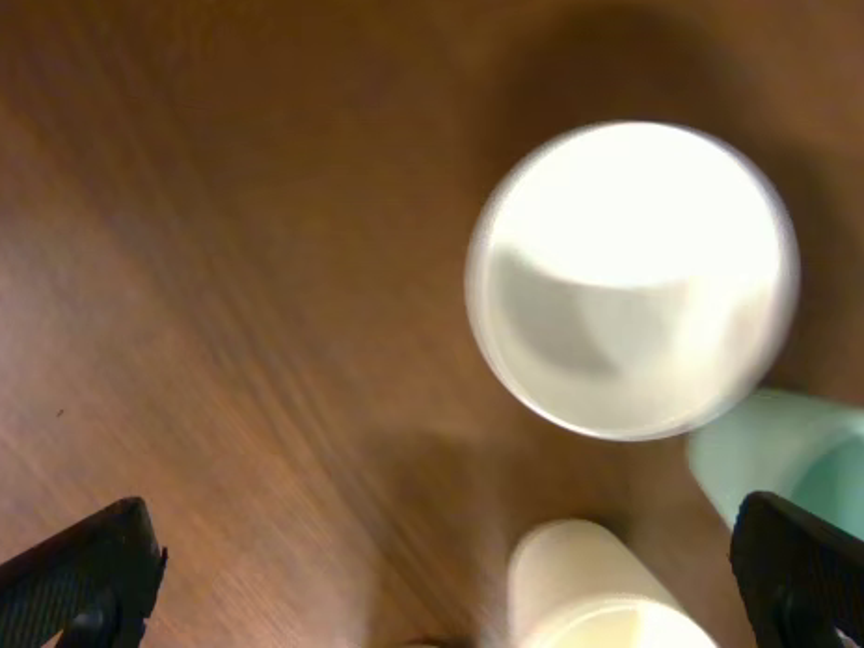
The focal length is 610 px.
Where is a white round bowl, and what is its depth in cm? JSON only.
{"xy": [632, 274], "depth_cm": 27.5}
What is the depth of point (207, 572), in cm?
29.0
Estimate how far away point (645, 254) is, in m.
0.274
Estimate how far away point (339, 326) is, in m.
0.277
